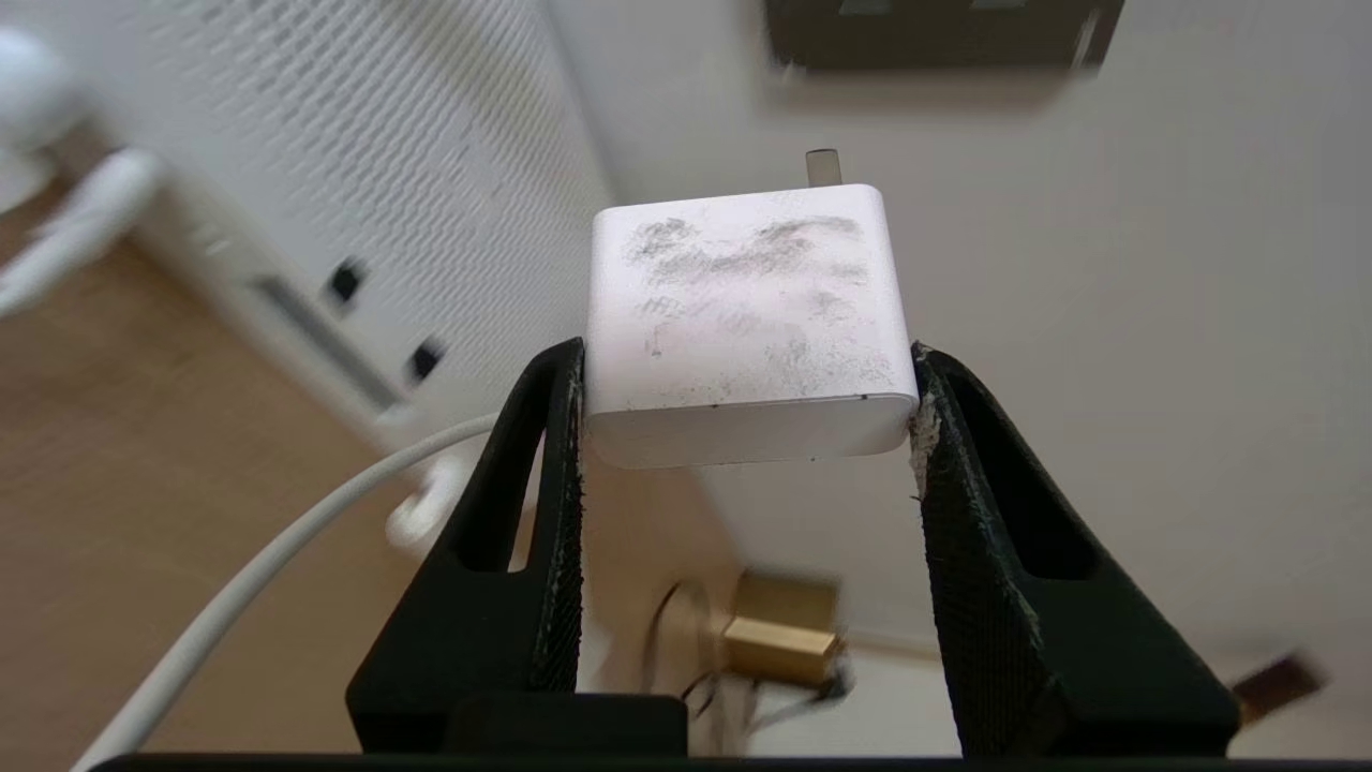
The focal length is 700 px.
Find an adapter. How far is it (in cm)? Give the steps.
Pixel: (746, 323)
Opposite edges: (587, 343), (904, 315)
Apparent size = √((904 - 587)² + (343 - 315)²) = 318 px
Physical size ≈ 5.6 cm
Distance = focal length × physical size / apparent size = 700 × 5.6 / 318 = 12.3 cm
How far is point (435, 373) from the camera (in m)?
0.205
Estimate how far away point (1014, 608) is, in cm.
8.2
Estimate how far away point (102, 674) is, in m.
0.149
